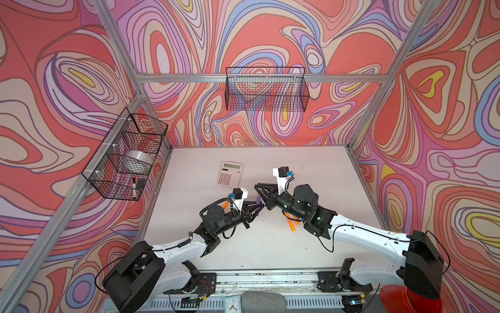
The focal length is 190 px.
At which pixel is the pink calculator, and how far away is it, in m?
(229, 175), 1.063 m
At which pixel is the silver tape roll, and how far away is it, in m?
(143, 157), 0.746 m
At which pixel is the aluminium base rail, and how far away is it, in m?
(294, 282), 0.760 m
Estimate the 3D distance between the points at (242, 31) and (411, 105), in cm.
78.4
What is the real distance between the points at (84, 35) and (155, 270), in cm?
81.7
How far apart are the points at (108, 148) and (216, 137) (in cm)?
61.4
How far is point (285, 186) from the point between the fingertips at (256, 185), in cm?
11.2
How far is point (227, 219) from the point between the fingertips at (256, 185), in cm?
16.3
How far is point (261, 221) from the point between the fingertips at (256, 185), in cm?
27.9
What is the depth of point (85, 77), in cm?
64.9
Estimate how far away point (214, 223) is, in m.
0.618
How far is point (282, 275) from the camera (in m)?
0.781
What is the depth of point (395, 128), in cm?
89.7
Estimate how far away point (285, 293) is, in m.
0.723
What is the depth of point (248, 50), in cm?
86.5
